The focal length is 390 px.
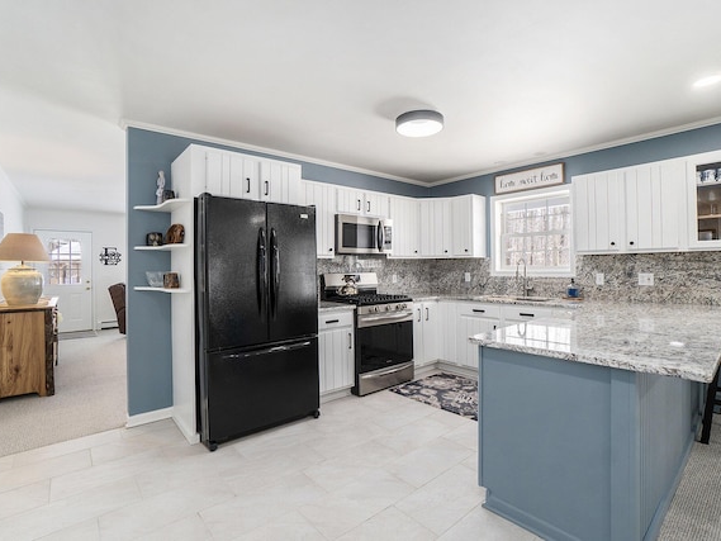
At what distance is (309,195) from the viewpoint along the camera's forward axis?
401 centimetres

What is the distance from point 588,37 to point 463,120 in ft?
4.10

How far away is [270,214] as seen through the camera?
305cm

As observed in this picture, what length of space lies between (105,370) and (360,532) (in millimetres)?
4516

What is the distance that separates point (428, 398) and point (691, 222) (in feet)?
8.81

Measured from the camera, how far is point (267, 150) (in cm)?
393

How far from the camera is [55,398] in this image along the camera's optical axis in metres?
3.93

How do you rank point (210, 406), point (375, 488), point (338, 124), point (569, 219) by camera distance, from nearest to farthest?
point (375, 488), point (210, 406), point (338, 124), point (569, 219)

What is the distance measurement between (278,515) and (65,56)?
2.83 m

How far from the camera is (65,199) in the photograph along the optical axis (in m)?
6.89

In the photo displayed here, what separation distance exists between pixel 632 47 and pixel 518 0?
888mm

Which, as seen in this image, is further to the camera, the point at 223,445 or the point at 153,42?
the point at 223,445

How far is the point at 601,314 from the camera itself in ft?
9.09

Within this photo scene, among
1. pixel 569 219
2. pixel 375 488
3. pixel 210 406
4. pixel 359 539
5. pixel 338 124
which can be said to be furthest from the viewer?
pixel 569 219

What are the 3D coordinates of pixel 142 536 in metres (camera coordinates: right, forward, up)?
(-1.05, 1.87, -1.28)

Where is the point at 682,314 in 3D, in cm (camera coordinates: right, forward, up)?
(227, 268, -31)

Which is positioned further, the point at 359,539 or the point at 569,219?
the point at 569,219

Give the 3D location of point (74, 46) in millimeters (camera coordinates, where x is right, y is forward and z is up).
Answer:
(-1585, 2157, 1242)

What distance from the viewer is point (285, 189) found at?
11.0ft

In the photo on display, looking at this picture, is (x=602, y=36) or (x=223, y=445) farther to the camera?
(x=223, y=445)

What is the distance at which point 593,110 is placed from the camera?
120 inches

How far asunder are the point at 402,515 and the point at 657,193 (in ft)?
10.7

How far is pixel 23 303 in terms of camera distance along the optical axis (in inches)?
161
